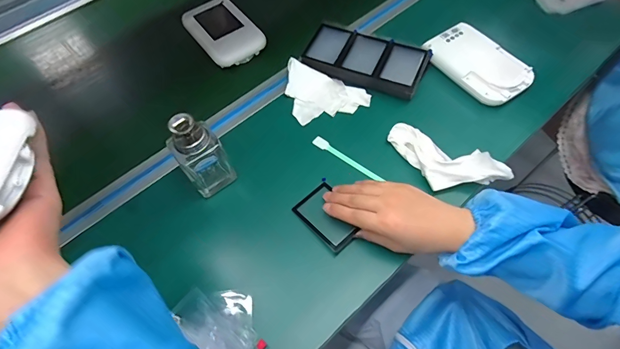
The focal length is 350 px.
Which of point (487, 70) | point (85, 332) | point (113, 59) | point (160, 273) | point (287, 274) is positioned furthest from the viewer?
point (113, 59)

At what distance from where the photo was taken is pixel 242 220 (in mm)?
483

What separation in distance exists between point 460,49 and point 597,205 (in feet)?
1.75

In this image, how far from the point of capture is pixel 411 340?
0.44m

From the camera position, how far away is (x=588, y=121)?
67.9cm

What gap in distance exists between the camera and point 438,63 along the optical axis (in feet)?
1.77

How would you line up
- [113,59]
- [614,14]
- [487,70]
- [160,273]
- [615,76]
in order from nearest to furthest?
[160,273] → [487,70] → [614,14] → [615,76] → [113,59]

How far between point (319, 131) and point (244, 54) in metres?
0.20

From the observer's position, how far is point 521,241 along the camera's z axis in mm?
339

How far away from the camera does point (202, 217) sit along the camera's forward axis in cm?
46.9

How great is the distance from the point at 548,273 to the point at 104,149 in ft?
2.67

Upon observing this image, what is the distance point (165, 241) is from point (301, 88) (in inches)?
11.46

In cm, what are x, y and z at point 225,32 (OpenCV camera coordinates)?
(-14.3, -24.0, 59.2)

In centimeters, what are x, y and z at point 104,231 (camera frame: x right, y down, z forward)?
(-23.6, 6.5, 40.1)

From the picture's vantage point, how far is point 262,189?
1.620ft

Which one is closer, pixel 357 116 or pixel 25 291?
pixel 25 291

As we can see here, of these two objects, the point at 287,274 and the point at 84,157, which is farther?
the point at 84,157

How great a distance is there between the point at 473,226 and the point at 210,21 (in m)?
0.53

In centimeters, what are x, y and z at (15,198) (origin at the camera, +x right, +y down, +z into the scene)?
(-19.1, 1.5, 22.7)

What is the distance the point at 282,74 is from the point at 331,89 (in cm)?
8.6

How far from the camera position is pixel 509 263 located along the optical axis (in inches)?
14.63

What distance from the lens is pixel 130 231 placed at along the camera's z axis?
1.377 ft

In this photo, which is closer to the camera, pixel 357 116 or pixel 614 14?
pixel 357 116
